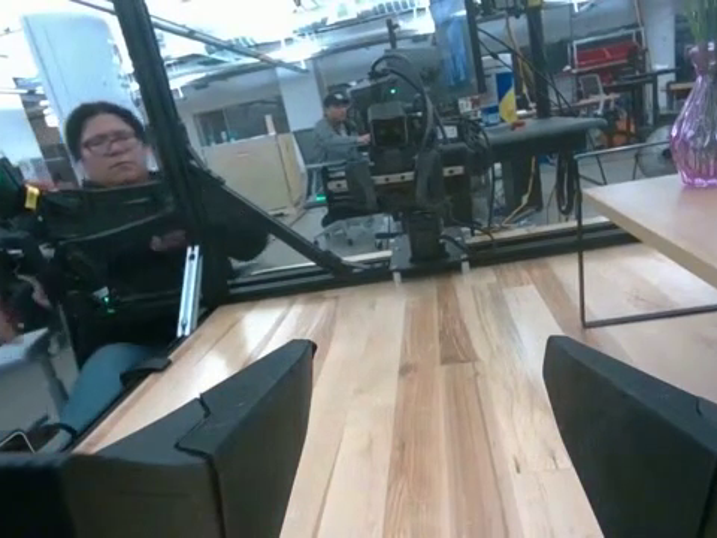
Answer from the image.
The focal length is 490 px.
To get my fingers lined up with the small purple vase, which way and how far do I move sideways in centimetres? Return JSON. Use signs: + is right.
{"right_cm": 24.9}
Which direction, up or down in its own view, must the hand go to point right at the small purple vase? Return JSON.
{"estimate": "up"}
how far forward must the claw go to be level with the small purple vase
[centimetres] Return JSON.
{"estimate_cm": 29.7}
